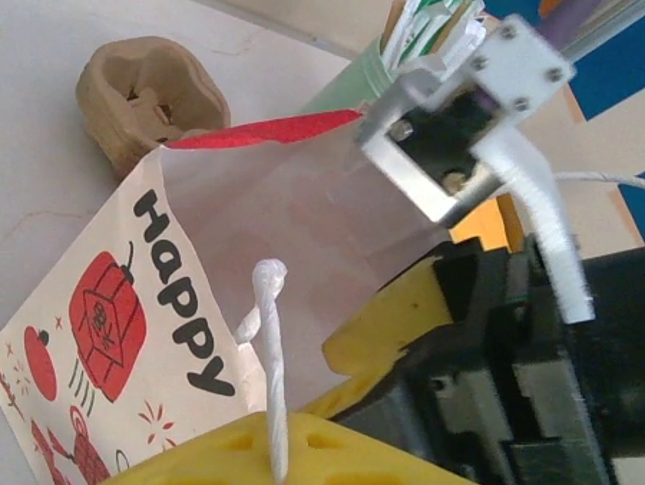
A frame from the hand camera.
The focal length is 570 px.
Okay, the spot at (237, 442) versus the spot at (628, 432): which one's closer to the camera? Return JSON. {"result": "spot at (237, 442)"}
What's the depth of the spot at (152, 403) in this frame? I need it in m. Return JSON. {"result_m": 0.195}
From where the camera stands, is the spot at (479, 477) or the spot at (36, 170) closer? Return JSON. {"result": "spot at (479, 477)"}
